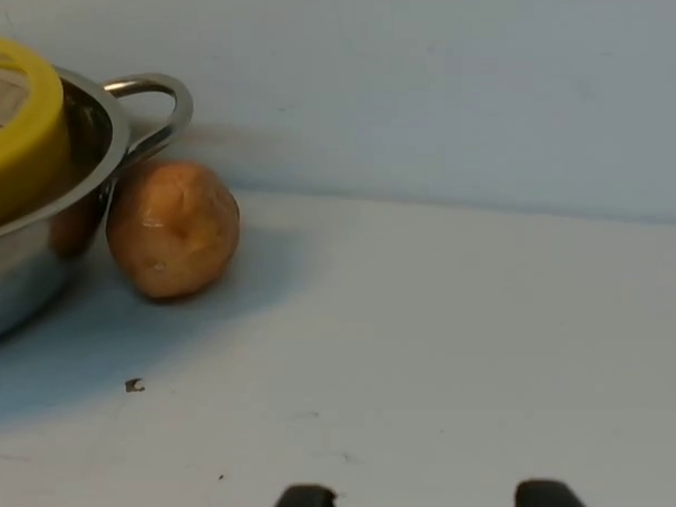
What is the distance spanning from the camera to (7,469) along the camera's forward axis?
0.389 m

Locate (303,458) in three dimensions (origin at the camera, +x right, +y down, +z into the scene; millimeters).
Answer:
(-14, 81, 395)

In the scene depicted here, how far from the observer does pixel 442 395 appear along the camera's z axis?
0.432 metres

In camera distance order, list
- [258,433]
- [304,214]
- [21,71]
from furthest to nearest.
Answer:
[304,214] → [21,71] → [258,433]

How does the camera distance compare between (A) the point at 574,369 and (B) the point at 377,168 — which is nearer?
(A) the point at 574,369

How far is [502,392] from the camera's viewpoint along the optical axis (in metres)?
0.434

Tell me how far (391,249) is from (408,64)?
0.350ft

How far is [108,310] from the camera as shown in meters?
0.493

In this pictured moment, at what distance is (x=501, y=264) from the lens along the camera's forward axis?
54.0cm

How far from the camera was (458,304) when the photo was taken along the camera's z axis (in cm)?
50.1

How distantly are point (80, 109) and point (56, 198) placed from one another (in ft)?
0.271

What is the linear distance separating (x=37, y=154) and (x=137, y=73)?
17.1 cm

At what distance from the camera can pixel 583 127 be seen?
57.1cm

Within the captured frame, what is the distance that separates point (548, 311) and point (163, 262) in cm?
19.0

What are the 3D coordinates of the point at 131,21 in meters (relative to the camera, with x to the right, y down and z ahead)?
(-0.117, -0.132, 0.587)

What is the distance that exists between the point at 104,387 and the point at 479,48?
0.909ft

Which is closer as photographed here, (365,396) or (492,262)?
(365,396)

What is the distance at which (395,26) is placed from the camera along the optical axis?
1.844 feet

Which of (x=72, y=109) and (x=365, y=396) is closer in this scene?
(x=365, y=396)

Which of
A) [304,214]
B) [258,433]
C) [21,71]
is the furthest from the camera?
[304,214]

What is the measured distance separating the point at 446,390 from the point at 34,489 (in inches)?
6.79

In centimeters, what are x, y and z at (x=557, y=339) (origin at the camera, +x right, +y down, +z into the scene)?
(10.5, 4.1, 47.4)

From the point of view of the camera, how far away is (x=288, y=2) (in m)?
0.566
